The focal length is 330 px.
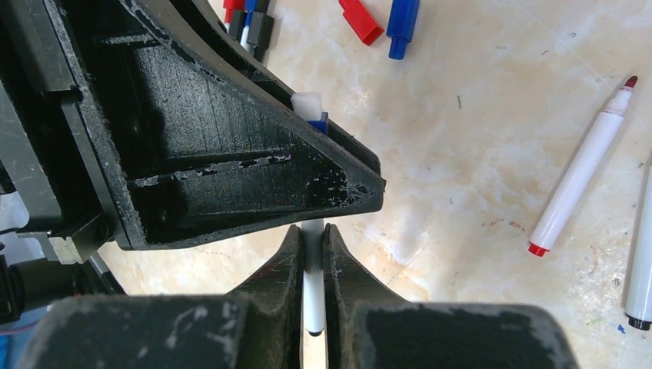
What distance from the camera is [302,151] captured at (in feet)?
0.352

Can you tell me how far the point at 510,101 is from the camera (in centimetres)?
16.9

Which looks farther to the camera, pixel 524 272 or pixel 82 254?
pixel 524 272

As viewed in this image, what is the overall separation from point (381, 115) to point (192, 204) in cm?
13.3

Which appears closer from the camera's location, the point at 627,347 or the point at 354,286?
the point at 354,286

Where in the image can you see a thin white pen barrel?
(311,288)

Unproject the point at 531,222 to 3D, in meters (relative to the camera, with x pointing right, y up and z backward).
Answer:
(0.105, -0.018, -0.169)

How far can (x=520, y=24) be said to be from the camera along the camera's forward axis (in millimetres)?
164

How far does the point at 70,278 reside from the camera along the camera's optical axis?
43.3 cm

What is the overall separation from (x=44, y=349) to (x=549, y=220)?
0.185 meters

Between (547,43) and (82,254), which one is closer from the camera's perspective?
(82,254)

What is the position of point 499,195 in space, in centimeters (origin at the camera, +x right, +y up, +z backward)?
(9.2, -0.5, -17.6)

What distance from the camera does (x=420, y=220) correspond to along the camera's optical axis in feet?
0.653

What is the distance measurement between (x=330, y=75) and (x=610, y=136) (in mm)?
156

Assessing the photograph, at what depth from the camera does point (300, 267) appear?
9.4cm

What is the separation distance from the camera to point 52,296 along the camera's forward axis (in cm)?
41.6

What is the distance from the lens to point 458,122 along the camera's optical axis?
0.184 metres

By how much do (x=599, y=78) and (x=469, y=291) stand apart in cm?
12.3
